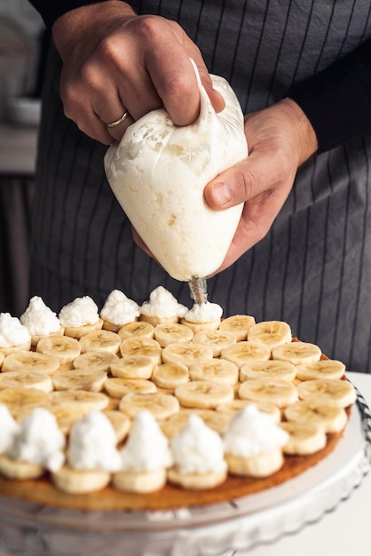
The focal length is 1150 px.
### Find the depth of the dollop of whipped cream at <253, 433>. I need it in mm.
Approx. 579 mm.

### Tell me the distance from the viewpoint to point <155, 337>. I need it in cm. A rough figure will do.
Approx. 75 cm.

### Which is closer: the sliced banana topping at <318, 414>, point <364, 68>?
The sliced banana topping at <318, 414>.

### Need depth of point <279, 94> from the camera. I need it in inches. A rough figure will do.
Approx. 35 in.

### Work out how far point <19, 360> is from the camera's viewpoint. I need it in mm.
Approx. 699 mm.

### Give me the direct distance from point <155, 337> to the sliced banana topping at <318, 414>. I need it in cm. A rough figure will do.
Approx. 15 cm.

